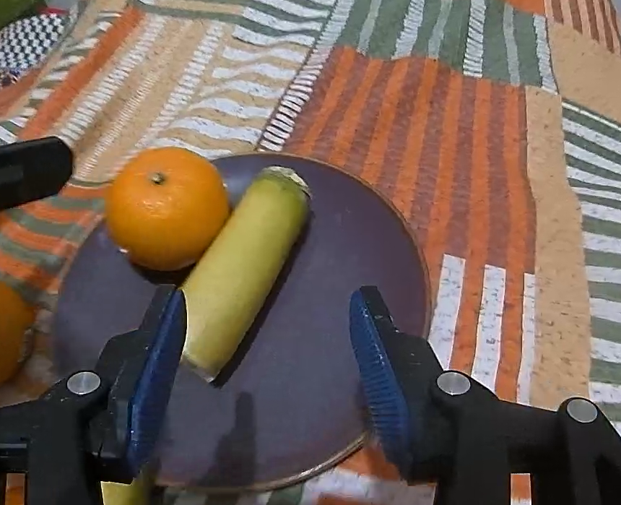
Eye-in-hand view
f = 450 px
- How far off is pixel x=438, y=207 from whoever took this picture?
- 257 mm
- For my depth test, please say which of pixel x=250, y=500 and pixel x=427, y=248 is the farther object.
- Pixel x=427, y=248
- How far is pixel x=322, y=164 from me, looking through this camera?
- 259 mm
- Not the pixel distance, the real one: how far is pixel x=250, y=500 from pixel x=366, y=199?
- 161 mm
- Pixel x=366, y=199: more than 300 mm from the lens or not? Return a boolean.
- False
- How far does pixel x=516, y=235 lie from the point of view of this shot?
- 239 mm
